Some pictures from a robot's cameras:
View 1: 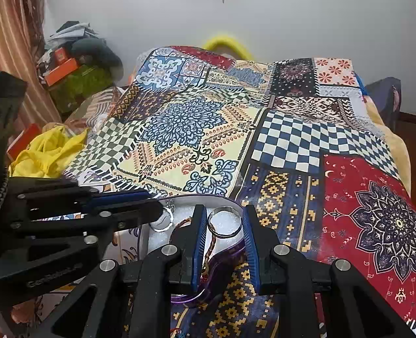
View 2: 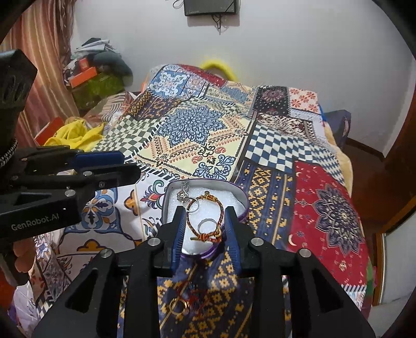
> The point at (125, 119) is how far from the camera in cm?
43.3 cm
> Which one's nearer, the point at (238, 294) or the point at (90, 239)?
The point at (238, 294)
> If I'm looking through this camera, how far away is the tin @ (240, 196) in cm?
17.3 cm
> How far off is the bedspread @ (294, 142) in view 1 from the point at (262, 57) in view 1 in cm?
114.2 cm
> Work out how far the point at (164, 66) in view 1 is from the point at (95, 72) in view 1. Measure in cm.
121.9 cm
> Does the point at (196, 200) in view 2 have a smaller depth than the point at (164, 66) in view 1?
Yes
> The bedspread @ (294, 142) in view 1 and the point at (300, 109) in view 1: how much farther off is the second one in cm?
18.5 cm
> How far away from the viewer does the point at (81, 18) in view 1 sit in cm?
113.0 cm
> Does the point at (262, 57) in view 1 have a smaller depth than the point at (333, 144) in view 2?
No
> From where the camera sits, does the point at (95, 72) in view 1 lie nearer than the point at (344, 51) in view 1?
No
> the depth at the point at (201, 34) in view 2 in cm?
91.6 cm
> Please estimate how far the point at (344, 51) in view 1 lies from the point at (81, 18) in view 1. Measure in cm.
205.7 cm
